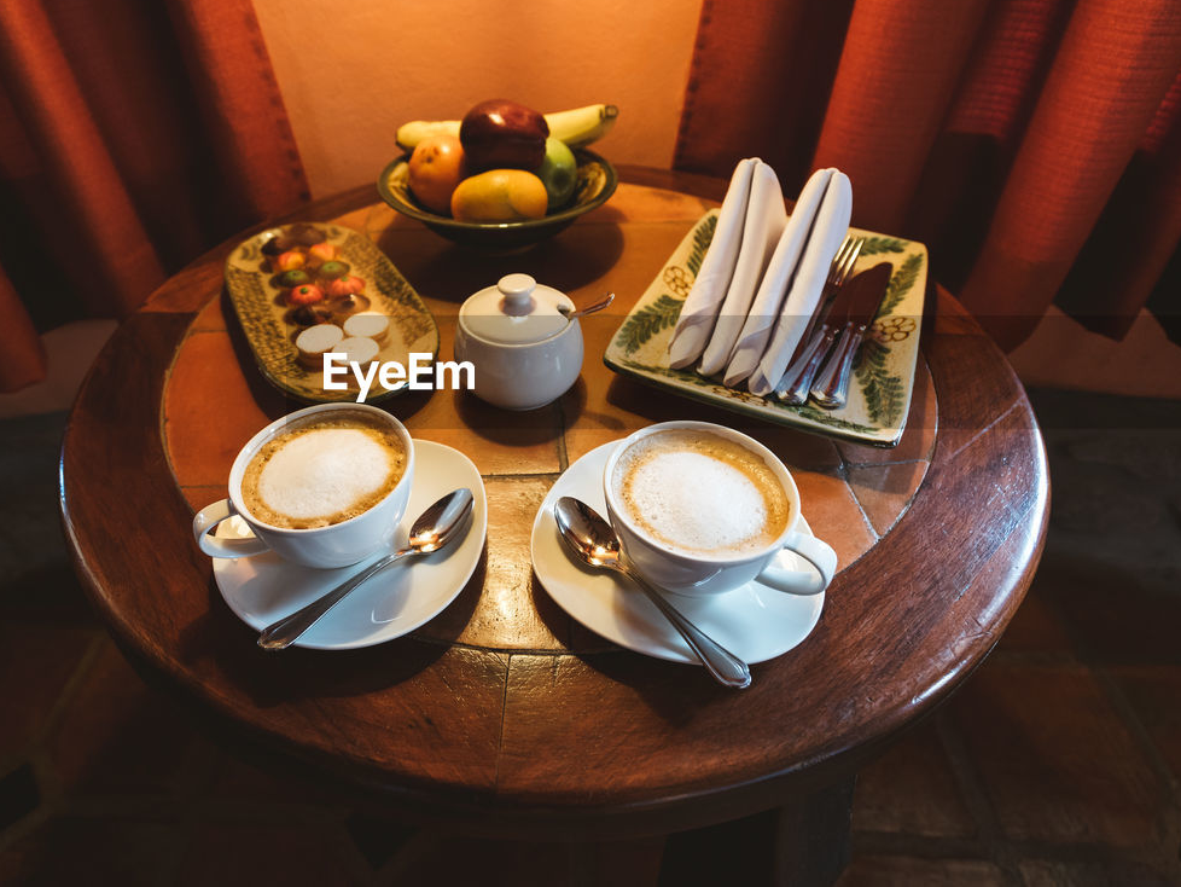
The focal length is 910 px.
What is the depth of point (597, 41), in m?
0.99
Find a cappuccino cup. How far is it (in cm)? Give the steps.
Pixel: (710, 511)
Opposite edges: (608, 462), (833, 573)
Span in the image = √((833 − 608)² + (573 − 462)²) = 251 px
Actual span ≈ 12.7 cm
Depth = focal length × actual span / span in the image = 910 × 12.7 / 251 = 46.0 cm
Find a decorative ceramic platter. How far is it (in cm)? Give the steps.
Pixel: (867, 372)
Opposite edges: (617, 331), (914, 353)
Span in the image = √((914 − 617)² + (353 − 331)²) = 298 px
Actual span ≈ 20.4 cm
Depth = focal length × actual span / span in the image = 910 × 20.4 / 298 = 62.3 cm
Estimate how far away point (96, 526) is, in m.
0.54
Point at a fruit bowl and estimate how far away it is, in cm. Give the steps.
Pixel: (502, 232)
Opposite edges: (385, 202), (611, 192)
Span in the image = √((611 − 385)² + (202 − 192)²) = 226 px
Actual span ≈ 18.1 cm
Depth = focal length × actual span / span in the image = 910 × 18.1 / 226 = 72.9 cm
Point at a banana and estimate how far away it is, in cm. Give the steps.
Pixel: (558, 122)
Opposite edges: (395, 133), (615, 121)
Span in the image = √((615 − 395)² + (133 − 121)²) = 220 px
Actual span ≈ 20.0 cm
Depth = focal length × actual span / span in the image = 910 × 20.0 / 220 = 82.7 cm
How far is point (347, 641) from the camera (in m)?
0.46
